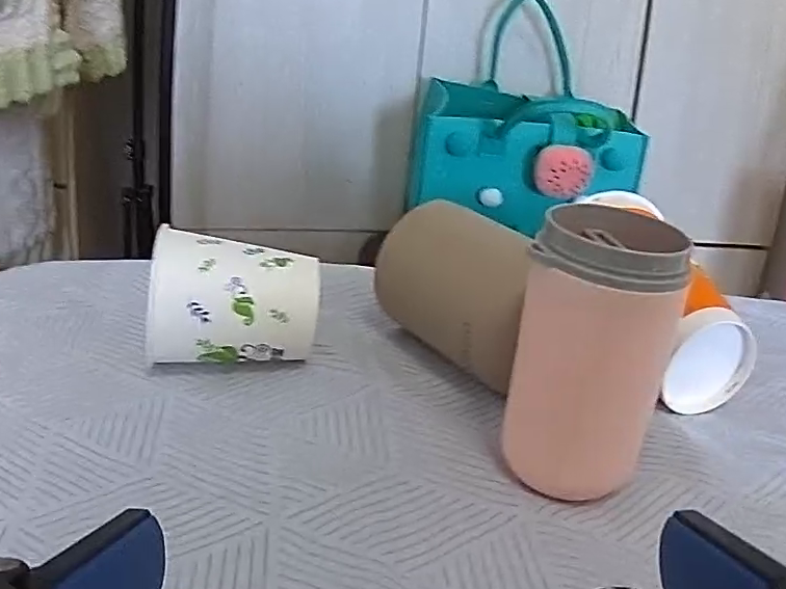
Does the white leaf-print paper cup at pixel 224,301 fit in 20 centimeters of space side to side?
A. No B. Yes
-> B
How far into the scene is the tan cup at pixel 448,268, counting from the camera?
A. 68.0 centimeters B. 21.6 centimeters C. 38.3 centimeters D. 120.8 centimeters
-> C
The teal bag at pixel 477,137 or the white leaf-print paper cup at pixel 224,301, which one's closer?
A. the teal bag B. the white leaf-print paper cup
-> B
